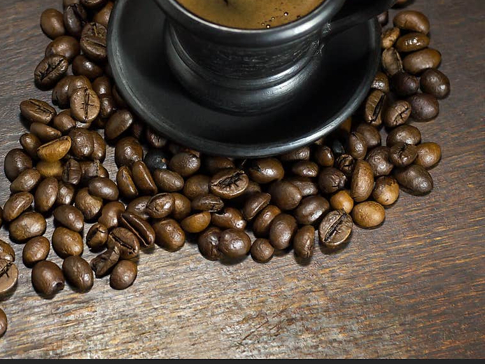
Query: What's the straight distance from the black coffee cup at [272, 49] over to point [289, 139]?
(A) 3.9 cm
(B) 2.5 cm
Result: A
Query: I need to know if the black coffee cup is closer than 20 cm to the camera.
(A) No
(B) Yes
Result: A
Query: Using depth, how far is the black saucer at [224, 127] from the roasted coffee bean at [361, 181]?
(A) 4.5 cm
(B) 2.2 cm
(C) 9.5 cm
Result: A
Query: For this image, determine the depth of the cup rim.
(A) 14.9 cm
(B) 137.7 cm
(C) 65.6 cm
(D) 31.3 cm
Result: D
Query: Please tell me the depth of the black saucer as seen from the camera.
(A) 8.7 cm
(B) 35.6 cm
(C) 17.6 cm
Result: B
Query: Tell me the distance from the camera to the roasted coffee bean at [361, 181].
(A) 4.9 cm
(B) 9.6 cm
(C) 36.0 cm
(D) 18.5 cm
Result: C
